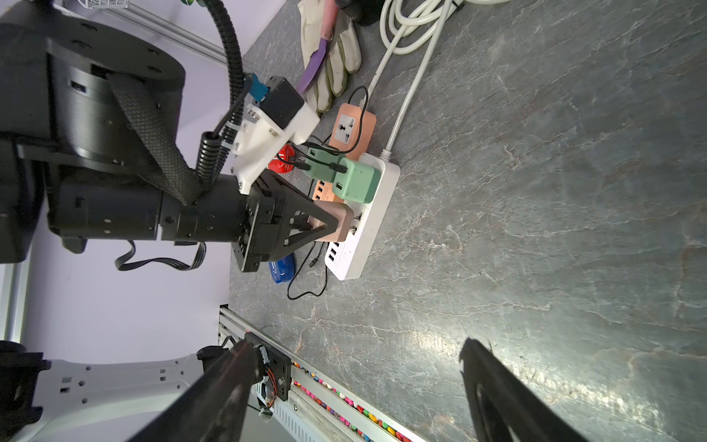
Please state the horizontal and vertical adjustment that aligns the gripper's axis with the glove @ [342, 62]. 0.024m left; 0.115m up
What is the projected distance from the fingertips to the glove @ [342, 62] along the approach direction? approx. 0.393m
